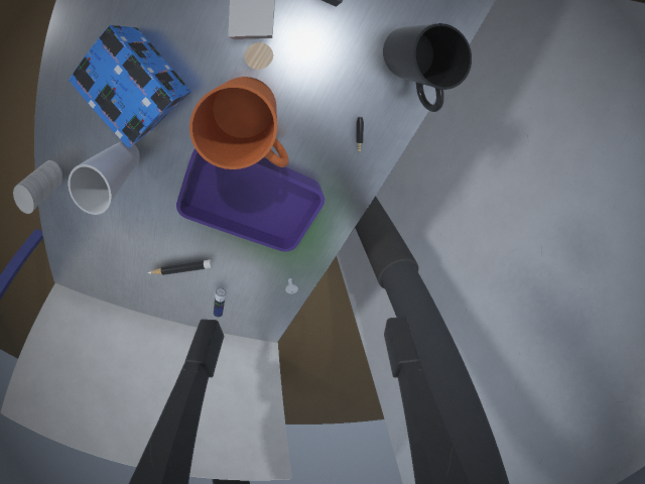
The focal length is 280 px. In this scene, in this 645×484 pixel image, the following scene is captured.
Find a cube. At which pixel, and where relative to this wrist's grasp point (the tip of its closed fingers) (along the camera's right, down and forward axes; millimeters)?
(251,19), offset (-66, -274, 98)

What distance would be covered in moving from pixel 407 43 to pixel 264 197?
288mm

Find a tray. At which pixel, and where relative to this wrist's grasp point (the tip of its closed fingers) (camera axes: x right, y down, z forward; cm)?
[251,201], offset (-9.9, -10.2, 28.6)

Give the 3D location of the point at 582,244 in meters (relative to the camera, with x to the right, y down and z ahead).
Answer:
(0.442, 0.004, 0.321)

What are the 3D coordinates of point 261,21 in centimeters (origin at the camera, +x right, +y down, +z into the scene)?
(-6.4, -23.3, 22.1)

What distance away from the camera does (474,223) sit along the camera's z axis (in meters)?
0.564

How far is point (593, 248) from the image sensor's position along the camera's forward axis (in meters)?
0.300

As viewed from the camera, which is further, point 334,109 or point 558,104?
point 558,104

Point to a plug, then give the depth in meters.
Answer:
(360, 131), 0.358 meters

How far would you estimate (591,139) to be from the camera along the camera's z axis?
315 mm

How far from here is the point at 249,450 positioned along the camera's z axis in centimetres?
43.2

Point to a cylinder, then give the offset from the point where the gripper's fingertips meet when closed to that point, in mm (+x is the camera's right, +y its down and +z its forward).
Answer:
[258, 55], offset (-62, -246, 132)

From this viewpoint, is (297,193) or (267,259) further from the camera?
(267,259)

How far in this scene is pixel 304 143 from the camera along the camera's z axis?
14.46 inches

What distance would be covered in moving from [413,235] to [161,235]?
0.627 m

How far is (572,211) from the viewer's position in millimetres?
347

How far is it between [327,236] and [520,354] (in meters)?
0.420

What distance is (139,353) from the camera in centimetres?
47.3

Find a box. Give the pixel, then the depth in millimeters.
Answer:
[128, 83], 208 millimeters

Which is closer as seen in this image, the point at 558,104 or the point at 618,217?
the point at 618,217

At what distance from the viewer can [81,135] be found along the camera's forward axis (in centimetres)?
27.9

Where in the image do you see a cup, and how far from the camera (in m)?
(92, 183), 0.268 m

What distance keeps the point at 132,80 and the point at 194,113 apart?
0.096 meters
